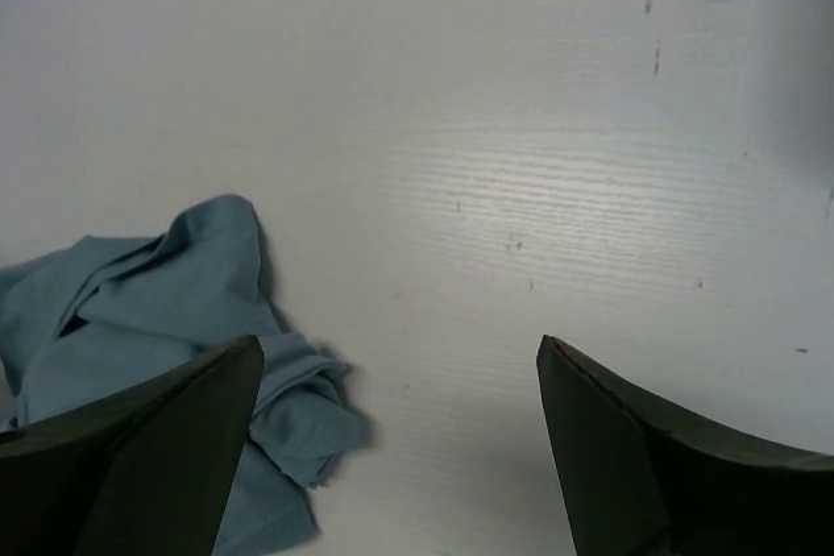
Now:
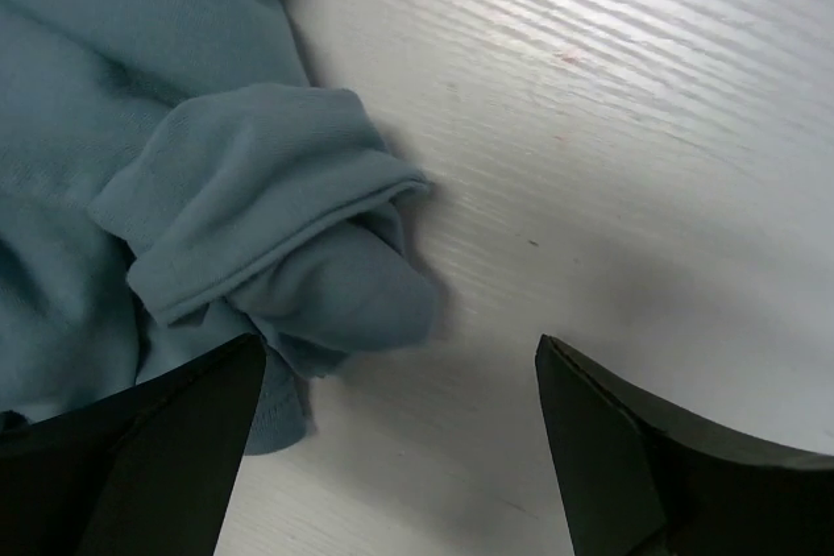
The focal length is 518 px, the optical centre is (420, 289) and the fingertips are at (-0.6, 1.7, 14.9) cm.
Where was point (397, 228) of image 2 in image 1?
[330, 389]
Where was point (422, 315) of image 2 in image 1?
[349, 430]
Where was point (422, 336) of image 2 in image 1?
[355, 443]
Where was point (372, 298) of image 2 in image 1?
[317, 424]
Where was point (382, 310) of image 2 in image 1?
[324, 430]
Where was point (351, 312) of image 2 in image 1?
[308, 434]
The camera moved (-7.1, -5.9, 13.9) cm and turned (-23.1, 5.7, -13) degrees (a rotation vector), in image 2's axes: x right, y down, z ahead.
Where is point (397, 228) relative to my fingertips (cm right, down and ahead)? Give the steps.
In image 1: (330, 389)
Lens distortion: small
With the camera's turn undone = (330, 389) rotated by (23.1, -5.7, 13) degrees = (277, 149)
Disparity in x = 277 - 397 = -120 px
Pixels from centre = 277 - 420 = -143 px
Depth = (focal length × move right - pixels from centre × move ahead) / disparity = (518 × (-7.1) - (-143) × 13.9) / (-120) = (-3677.8 - (-1987.7)) / (-120) = -1690.1 / (-120) = 14.1 cm
Right of the camera = (x - centre x) × depth / focal length = (397 - 420) × 14.1 / 518 = -0.6 cm
Down from the camera = (y - centre y) × depth / focal length = (228 - 289) × 14.1 / 518 = -1.7 cm
Offset = (right, down, depth) - fingertips = (-0.6, -1.7, 14.1) - (-0.6, 1.7, 14.9) = (0.0, -3.4, -0.8) cm
If I closed now, would that point be between the fingertips? no
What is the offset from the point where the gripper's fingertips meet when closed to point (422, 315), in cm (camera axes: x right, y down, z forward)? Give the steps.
In image 1: (349, 430)
Lens distortion: small
With the camera's turn undone = (349, 430) rotated by (23.1, -5.7, 13) degrees = (291, 194)
Disparity in x = 291 - 422 = -131 px
Pixels from centre = 291 - 420 = -129 px
Depth = (focal length × move right - pixels from centre × move ahead) / disparity = (518 × (-7.1) - (-129) × 13.9) / (-131) = (-3677.8 - (-1793.1)) / (-131) = -1884.7 / (-131) = 14.4 cm
Right of the camera = (x - centre x) × depth / focal length = (422 - 420) × 14.4 / 518 = 0.1 cm
Down from the camera = (y - centre y) × depth / focal length = (315 - 289) × 14.4 / 518 = 0.7 cm
Offset = (right, down, depth) - fingertips = (0.1, 0.7, 14.4) - (-0.6, 1.7, 14.9) = (0.7, -1.0, -0.5) cm
If I closed now, would that point be between the fingertips? maybe
